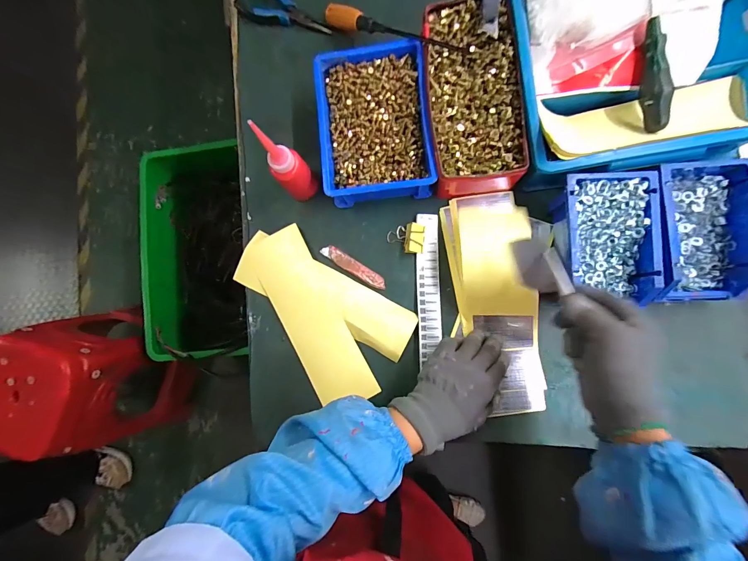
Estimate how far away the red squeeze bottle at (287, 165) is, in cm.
42.1
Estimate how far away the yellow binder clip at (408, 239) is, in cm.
45.8
